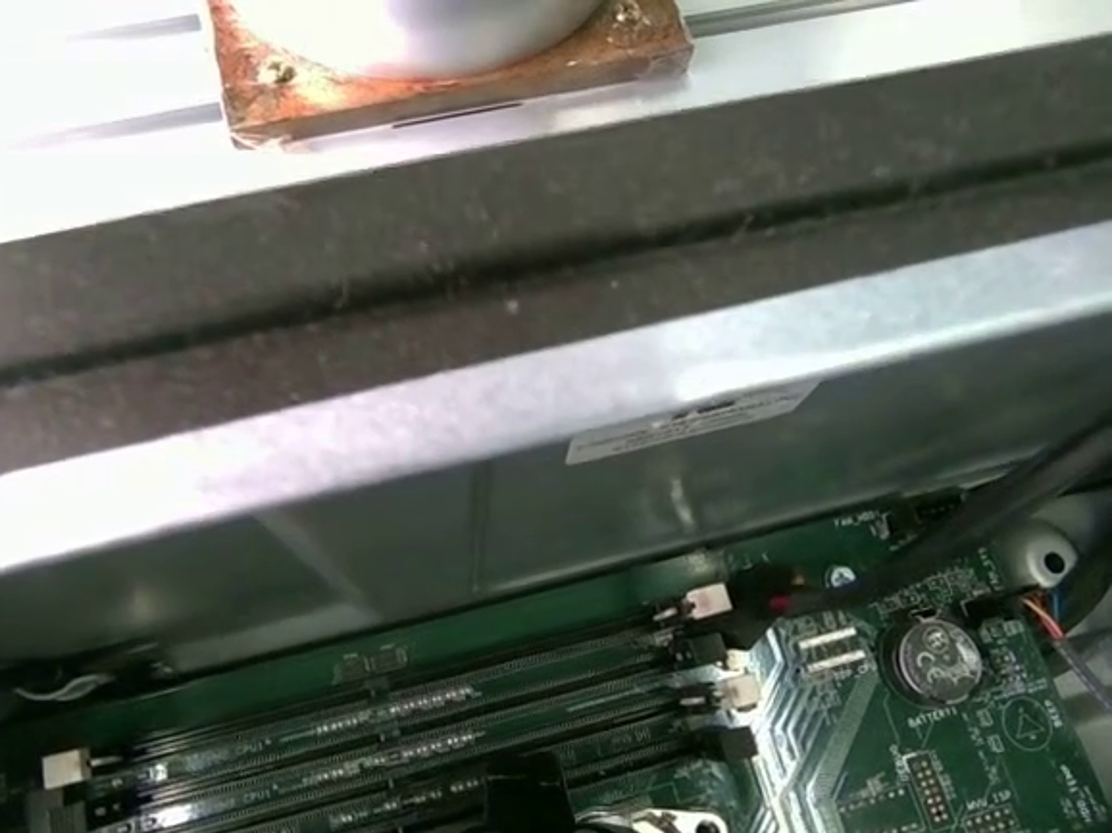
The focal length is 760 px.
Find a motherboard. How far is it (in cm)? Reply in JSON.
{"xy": [887, 741], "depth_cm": 18.1}
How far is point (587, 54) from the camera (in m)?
0.250
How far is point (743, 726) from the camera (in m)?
0.162
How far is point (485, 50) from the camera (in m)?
0.242
